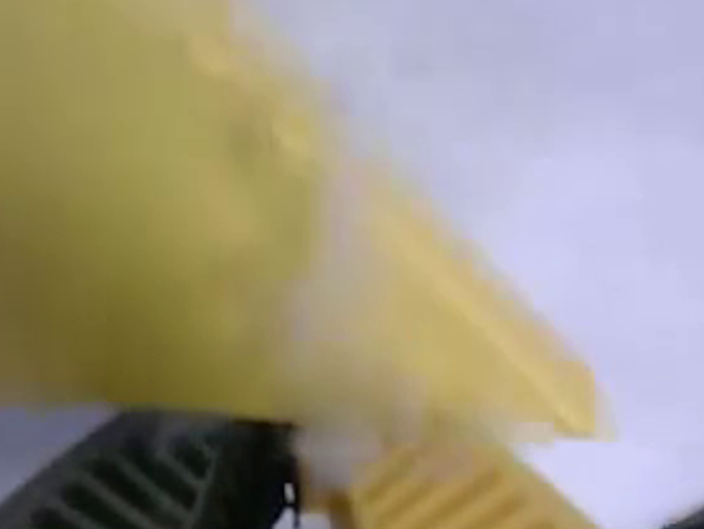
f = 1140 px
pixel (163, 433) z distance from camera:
4.3 inches
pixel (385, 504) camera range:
4.2 inches
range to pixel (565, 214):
4.2 inches
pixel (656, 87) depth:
3.9 inches
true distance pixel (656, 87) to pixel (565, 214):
0.6 inches
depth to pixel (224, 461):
4.2 inches
